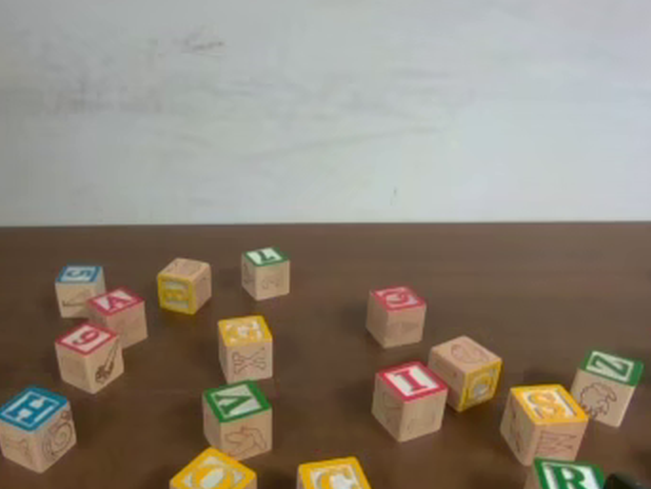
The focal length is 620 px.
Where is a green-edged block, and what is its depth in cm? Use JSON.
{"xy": [235, 400], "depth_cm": 34.0}
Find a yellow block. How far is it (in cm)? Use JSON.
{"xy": [335, 482], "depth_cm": 29.1}
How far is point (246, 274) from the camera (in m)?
0.502
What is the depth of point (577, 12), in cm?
53.7
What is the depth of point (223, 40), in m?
0.549
